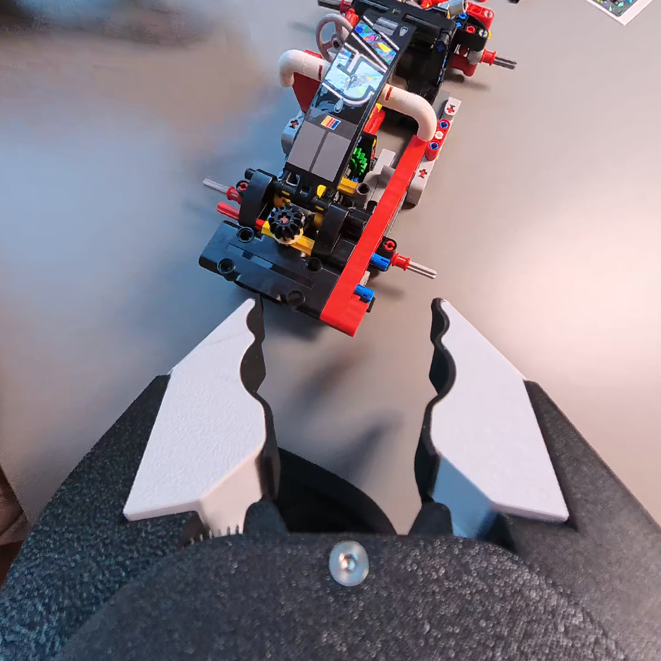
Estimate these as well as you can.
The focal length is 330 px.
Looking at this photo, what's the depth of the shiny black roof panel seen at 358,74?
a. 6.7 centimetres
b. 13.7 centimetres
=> b
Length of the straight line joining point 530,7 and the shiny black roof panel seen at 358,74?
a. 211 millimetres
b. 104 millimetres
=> a
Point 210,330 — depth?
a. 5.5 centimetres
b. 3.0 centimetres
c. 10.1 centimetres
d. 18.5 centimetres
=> d
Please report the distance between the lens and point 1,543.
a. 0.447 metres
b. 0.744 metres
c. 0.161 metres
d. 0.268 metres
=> c
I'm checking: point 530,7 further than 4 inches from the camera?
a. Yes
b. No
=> a
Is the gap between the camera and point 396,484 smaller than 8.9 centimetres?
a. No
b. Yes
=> a
